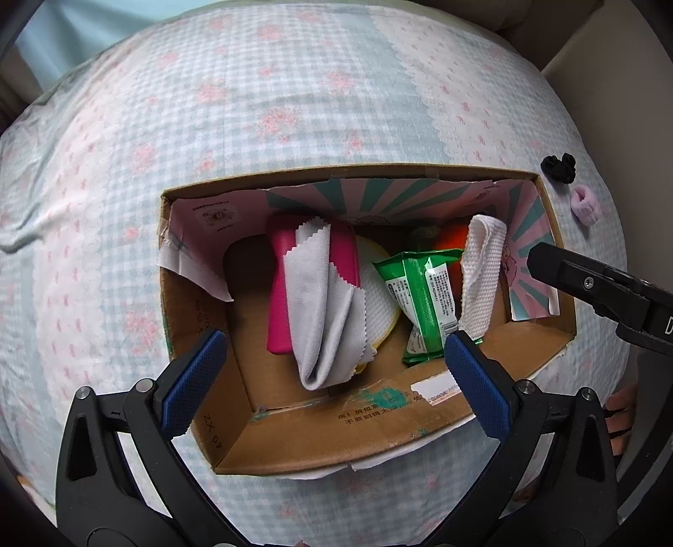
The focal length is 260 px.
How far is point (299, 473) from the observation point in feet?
0.365

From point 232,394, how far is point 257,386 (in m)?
0.041

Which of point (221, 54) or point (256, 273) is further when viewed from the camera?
point (221, 54)

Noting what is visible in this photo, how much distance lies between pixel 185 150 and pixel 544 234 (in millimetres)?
384

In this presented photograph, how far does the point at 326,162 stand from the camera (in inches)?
10.09

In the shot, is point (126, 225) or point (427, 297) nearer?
point (427, 297)

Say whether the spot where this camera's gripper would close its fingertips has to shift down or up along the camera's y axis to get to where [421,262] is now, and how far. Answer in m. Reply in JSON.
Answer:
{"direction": "up", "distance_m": 0.031}

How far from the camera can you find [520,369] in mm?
151

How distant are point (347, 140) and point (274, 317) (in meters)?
0.204

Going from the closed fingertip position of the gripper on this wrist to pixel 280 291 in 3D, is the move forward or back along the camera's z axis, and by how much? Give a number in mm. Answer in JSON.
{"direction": "forward", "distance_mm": 31}

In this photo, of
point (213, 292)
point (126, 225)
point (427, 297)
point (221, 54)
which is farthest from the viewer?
point (221, 54)

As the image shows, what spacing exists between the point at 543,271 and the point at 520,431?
0.079m

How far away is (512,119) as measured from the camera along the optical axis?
1.083 ft

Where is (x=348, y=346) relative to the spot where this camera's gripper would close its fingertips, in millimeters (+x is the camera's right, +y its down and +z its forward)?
(8, 24, 34)

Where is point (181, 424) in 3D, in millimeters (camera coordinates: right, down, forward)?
(-54, 58, 64)

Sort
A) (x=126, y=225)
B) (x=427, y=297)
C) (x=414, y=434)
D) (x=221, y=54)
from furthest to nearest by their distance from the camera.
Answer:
1. (x=221, y=54)
2. (x=126, y=225)
3. (x=427, y=297)
4. (x=414, y=434)

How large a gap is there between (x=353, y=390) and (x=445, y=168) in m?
0.188

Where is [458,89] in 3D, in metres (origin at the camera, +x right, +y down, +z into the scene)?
(0.194, -0.267, 0.317)

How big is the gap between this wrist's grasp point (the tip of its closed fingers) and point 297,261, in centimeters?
4.9

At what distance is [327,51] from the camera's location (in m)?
0.293

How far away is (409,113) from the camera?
28.8 centimetres

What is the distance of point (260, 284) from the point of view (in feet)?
0.716

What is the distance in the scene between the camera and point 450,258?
0.188 m

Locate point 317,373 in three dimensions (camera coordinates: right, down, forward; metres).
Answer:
(-0.011, 0.068, 0.142)

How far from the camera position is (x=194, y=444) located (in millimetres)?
176

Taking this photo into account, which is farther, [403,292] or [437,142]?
[437,142]

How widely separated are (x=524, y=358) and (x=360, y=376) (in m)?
0.148
